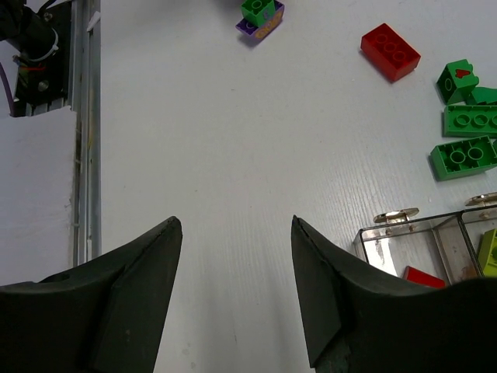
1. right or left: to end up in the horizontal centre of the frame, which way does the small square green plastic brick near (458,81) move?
Left.
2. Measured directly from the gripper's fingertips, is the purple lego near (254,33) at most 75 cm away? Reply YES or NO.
YES.
